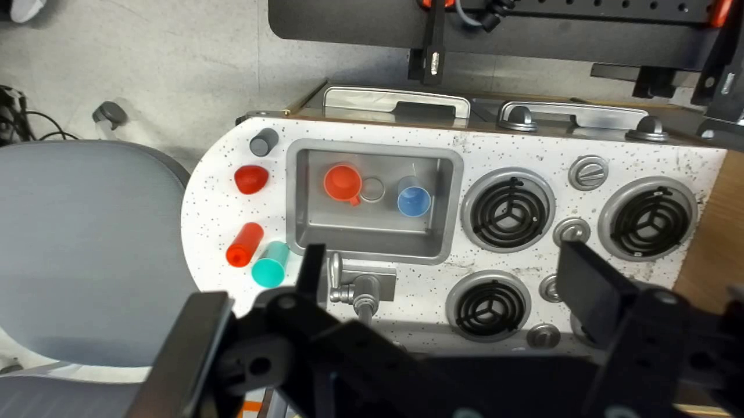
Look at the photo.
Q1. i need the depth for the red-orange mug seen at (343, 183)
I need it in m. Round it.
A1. 0.66 m

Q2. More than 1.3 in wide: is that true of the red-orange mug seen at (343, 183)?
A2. yep

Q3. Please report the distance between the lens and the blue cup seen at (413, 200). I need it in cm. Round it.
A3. 63 cm

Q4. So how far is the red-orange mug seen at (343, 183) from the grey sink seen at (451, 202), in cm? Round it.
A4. 17 cm

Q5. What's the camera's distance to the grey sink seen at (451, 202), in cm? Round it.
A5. 63 cm

